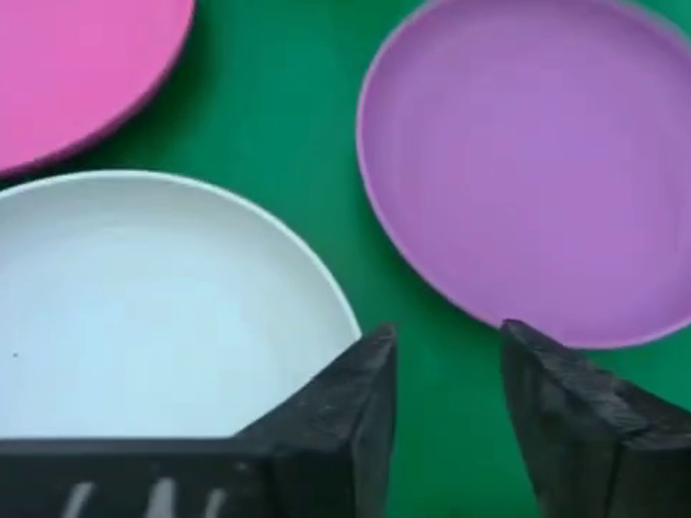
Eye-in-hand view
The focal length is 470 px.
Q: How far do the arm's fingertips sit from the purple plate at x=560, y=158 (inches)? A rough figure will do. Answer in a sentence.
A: Right now, the purple plate at x=560, y=158 is 7 inches from the gripper tips.
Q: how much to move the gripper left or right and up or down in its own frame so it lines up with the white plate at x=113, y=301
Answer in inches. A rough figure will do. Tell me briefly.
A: The gripper should go 5 inches left and 1 inch down.
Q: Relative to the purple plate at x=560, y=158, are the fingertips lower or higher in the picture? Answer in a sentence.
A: The fingertips are lower in the picture.
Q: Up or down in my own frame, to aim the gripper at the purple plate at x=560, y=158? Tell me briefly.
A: The gripper should go up.
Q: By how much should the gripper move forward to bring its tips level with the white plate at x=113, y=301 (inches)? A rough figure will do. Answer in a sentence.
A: The forward offset of the white plate at x=113, y=301 from the gripper's fingertips along the approach axis is 3 inches.
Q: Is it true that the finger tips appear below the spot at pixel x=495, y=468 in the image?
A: No.
